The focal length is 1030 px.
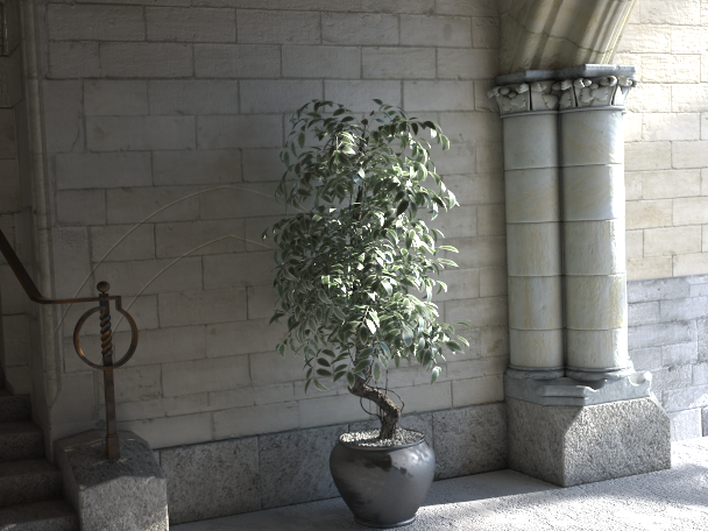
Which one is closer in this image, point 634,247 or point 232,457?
point 232,457

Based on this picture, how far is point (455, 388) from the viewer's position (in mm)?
4537

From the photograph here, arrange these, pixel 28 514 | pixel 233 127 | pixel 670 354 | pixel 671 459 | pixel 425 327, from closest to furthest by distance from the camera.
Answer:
1. pixel 28 514
2. pixel 425 327
3. pixel 233 127
4. pixel 671 459
5. pixel 670 354

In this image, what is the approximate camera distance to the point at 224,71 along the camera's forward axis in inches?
157

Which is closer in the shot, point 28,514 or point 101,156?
point 28,514

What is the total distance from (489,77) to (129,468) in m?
2.30

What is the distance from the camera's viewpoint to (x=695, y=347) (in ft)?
16.8

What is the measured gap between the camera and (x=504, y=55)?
14.9 ft

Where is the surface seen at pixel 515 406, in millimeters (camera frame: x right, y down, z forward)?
(706, 622, 4580)

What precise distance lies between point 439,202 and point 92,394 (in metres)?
1.46

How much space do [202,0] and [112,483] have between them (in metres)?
1.84

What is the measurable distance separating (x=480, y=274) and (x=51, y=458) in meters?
1.99

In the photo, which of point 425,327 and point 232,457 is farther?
point 232,457

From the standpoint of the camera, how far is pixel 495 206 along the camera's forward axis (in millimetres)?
4599

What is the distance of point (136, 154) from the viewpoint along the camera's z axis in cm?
384

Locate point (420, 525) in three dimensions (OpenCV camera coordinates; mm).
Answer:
(249, 972, 3858)

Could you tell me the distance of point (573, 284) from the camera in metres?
4.45

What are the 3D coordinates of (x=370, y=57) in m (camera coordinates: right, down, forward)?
(0.07, -0.86, 4.29)

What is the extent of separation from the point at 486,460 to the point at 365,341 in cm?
135

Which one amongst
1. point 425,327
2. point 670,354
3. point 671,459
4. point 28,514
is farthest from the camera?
point 670,354

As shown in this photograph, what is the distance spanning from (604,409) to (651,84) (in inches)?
63.2

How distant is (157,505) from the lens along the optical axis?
3493 mm

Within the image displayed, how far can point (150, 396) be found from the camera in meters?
3.90
